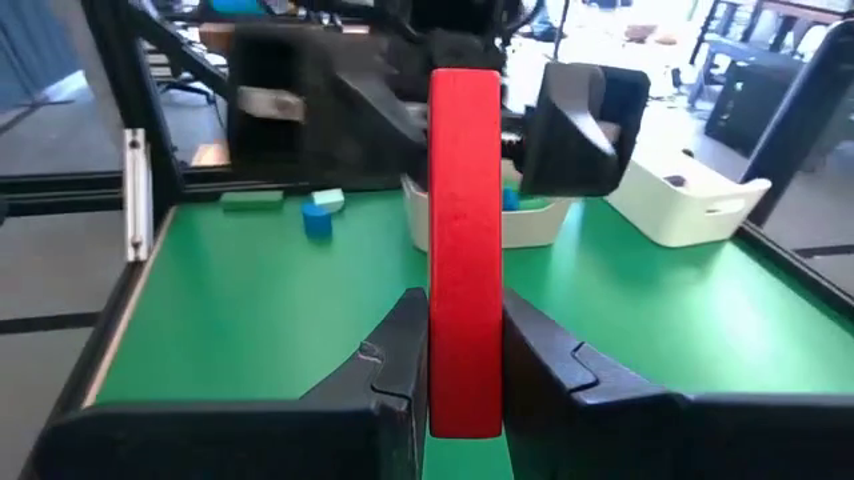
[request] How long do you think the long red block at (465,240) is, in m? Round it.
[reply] 0.08 meters or so.
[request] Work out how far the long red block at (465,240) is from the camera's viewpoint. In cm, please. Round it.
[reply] 9 centimeters from the camera.
